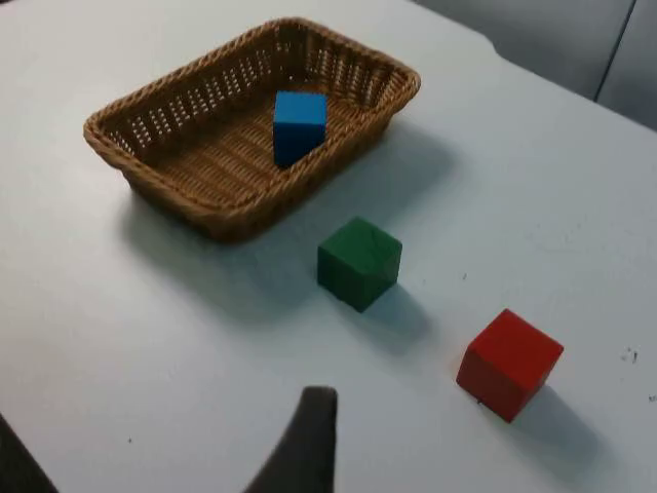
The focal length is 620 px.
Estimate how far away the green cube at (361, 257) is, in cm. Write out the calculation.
Real span ≈ 6.8 cm
Opposite edges: (334, 295), (382, 230)
Apparent span = √((382 − 334)² + (295 − 230)²) = 81 px
Distance from the camera = focal length × real span ÷ apparent span = 620 × 6.8 ÷ 81 = 52.0 cm
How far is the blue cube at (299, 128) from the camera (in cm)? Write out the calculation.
Real span ≈ 4.9 cm
Opposite edges: (273, 128), (325, 128)
Apparent span = 325 − 273 = 52 px
Distance from the camera = focal length × real span ÷ apparent span = 620 × 4.9 ÷ 52 = 58.4 cm
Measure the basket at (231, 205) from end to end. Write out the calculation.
Real span ≈ 29.6 cm
Opposite edges: (138, 192), (392, 58)
Apparent span = √((392 − 138)² + (192 − 58)²) = 287 px
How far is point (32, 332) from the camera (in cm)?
49.6
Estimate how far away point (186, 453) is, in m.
0.43
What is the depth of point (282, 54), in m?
0.72
